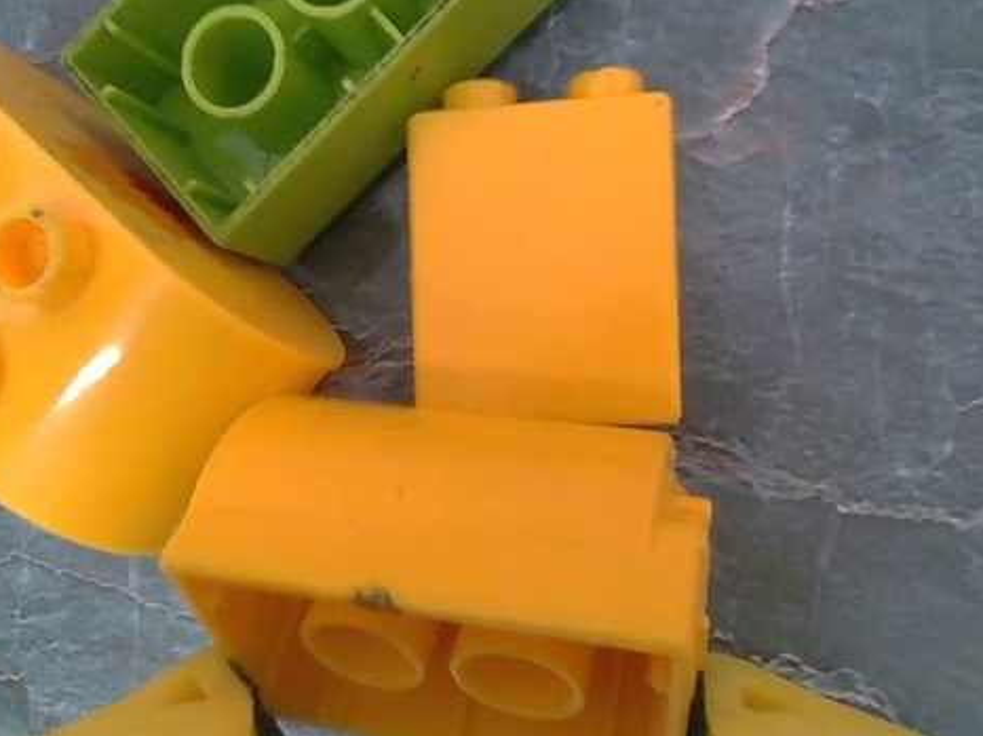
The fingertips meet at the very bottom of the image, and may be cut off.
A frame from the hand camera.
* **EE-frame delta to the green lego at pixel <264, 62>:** Left by 28 millimeters, then up by 65 millimeters, then forward by 41 millimeters.
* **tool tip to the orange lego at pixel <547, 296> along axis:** 25 millimeters.
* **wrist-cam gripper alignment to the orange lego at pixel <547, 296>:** Right by 6 millimeters, then up by 40 millimeters.
